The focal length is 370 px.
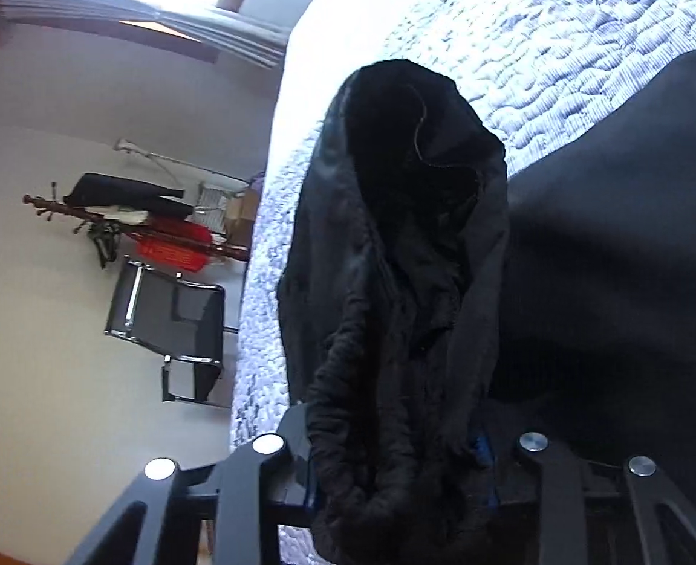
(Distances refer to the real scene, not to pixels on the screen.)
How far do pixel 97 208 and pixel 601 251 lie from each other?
2331 millimetres

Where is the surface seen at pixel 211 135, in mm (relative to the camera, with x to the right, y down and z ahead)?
(-1007, -1033, 2392)

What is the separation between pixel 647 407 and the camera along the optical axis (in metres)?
0.067

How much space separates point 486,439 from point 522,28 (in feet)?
0.990

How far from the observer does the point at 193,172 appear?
252.0 centimetres

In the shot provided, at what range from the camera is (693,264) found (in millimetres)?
62

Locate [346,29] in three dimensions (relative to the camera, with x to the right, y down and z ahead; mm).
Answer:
(-25, -597, 733)

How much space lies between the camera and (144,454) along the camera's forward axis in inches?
70.57

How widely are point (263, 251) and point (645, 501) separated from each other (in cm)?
75.9

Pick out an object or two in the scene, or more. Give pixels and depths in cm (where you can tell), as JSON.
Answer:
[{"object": "pants", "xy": [400, 350]}, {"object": "black chair", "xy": [170, 326], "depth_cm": 174.0}, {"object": "coat rack", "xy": [165, 235], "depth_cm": 201.0}]

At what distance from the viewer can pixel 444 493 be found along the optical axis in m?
0.076

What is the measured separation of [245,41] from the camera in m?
1.649

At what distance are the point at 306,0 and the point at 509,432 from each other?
83.56 inches

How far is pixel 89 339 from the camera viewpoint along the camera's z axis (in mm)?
1818

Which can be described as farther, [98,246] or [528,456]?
[98,246]

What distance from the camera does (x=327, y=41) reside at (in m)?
0.842

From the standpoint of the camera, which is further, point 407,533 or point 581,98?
point 581,98

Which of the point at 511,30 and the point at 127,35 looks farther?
the point at 127,35
